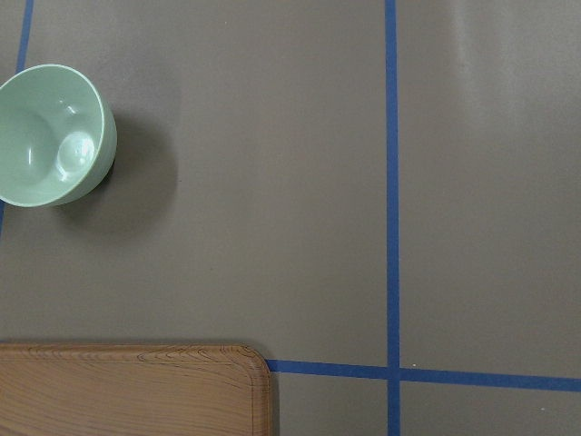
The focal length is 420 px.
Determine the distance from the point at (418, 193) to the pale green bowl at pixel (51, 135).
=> 36.9 centimetres
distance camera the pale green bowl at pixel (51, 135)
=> 43.5 centimetres
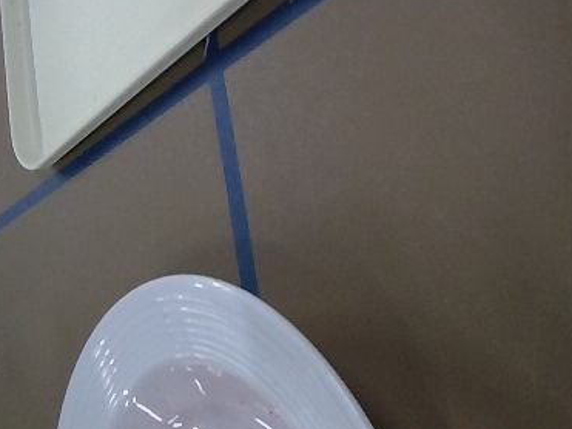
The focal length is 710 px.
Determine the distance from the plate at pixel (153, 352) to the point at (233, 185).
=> 7.2 centimetres
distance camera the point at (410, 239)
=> 22.3 centimetres
